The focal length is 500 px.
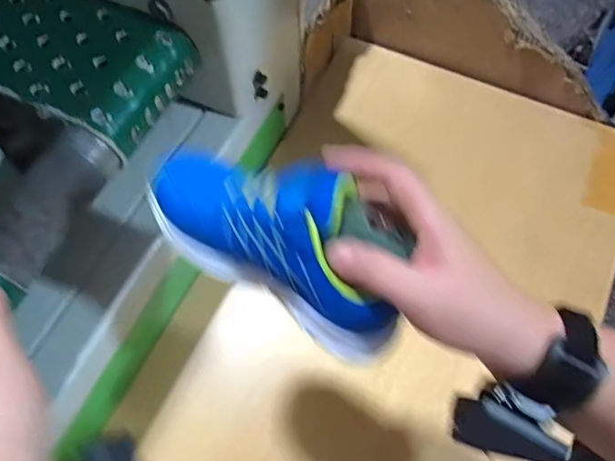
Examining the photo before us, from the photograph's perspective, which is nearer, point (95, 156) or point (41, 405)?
point (41, 405)

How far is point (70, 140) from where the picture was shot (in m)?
0.43

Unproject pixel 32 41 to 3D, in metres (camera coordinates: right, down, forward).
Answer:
(-0.266, -0.182, 0.488)

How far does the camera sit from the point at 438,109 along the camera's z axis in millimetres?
690

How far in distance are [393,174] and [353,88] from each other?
20.00 inches

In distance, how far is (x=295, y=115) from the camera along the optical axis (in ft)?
2.43

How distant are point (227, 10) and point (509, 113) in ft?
1.31

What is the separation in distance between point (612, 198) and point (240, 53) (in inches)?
21.00

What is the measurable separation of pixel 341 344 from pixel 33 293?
0.31 meters

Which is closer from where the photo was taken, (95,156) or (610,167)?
(95,156)

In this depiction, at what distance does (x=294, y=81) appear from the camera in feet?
2.29

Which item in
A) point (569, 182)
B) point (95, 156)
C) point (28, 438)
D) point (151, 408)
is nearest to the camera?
point (28, 438)

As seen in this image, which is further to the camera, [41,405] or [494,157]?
[494,157]

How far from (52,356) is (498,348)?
39.2cm

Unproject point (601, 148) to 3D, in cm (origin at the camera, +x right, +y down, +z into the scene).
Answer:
(42.0, -11.8, 73.1)

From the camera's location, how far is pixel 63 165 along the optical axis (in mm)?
427

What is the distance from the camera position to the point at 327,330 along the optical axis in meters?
0.34

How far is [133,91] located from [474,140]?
0.43 m

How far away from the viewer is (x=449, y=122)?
2.225ft

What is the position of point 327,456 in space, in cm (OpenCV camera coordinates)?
(2.3, 26.1, 57.4)

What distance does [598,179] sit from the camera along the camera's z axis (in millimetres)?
718

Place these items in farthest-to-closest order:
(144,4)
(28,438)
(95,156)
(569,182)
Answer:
1. (569,182)
2. (144,4)
3. (95,156)
4. (28,438)

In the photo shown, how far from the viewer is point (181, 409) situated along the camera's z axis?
1.867 feet
